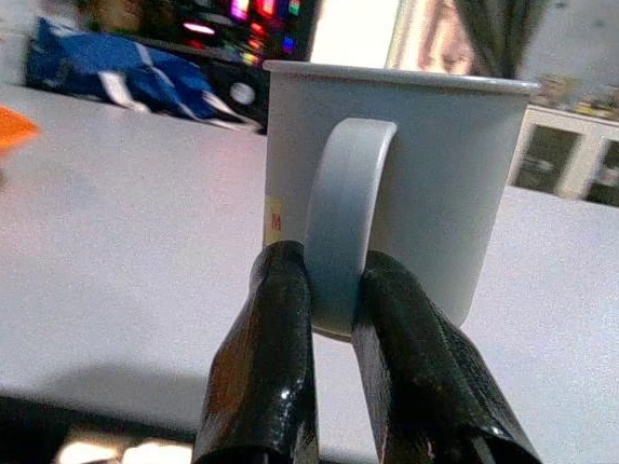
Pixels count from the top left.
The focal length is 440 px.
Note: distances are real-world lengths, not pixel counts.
Could you work out the distance between the point at (344, 134) and the point at (132, 362)? A rough figure will do. Answer: 17 cm
For the log: distance between the point at (121, 366) and the point at (435, 314)? A rough figure will do. Answer: 18 cm
What is the distance between the camera and the point at (132, 362)? A rough figure will do. Answer: 21 cm
Straight-line distance, the point at (413, 113) to the point at (421, 300)? A rough figure will do. Answer: 4 cm
I want to know how far the point at (413, 113) is from the camera. A rough figure will do. Answer: 10 cm
Range to the point at (344, 134)? A rough figure will do. Answer: 9 cm
